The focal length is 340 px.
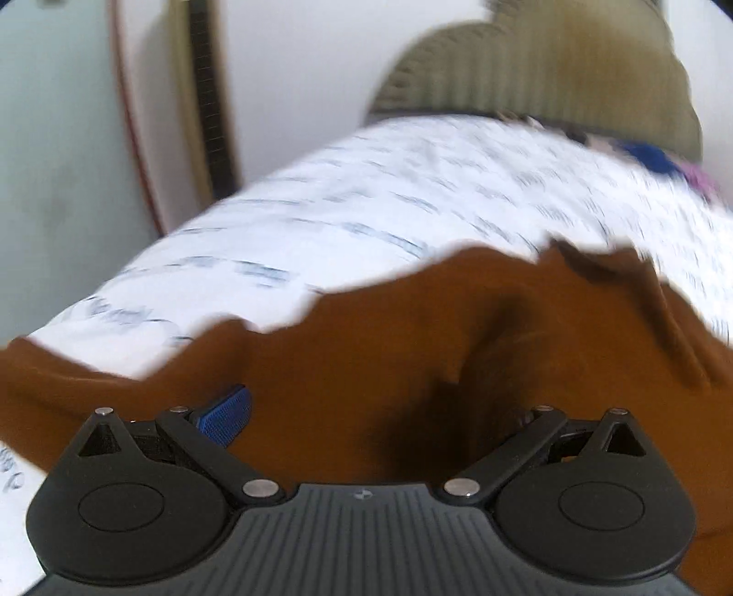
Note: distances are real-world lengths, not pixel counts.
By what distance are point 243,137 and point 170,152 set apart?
9.18 inches

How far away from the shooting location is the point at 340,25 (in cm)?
71.6

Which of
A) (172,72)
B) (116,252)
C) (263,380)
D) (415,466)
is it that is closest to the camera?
(415,466)

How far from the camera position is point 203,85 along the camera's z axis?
1.869 ft

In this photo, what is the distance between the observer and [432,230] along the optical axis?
0.231m

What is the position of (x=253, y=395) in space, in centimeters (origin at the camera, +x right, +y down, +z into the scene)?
(-4.5, 3.7, 13.4)

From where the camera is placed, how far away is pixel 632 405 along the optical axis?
4.86 inches

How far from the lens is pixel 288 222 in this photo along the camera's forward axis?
0.252 m

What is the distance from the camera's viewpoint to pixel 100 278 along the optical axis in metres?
0.668

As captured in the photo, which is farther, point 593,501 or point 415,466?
point 415,466

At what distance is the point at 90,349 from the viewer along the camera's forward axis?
0.151 m

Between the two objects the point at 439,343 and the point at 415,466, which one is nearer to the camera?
the point at 415,466

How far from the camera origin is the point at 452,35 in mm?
736

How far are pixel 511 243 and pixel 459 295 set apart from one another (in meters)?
0.085

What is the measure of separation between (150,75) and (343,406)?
1.071 meters

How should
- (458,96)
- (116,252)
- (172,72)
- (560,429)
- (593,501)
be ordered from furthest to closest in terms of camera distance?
(458,96) > (116,252) > (172,72) > (560,429) > (593,501)

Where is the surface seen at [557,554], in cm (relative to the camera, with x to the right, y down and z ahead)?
(3.2, 4.1, 3.9)

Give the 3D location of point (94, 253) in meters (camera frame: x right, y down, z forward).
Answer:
(-0.650, -0.130, 0.638)

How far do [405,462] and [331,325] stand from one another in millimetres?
74

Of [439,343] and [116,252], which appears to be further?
[116,252]

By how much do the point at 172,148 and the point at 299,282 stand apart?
3.159ft

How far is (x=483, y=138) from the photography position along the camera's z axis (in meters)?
0.415

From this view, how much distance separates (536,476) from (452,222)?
0.209 m
